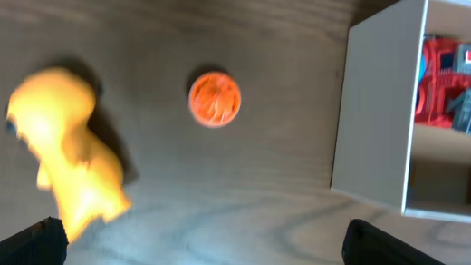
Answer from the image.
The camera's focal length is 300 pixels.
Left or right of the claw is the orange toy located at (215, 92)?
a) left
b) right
b) right
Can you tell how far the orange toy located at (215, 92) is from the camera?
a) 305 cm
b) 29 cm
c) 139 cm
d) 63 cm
b) 29 cm
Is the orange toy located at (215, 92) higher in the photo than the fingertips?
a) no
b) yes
b) yes
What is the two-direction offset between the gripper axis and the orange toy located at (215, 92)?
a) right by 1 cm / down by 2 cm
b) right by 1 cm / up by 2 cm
a) right by 1 cm / down by 2 cm
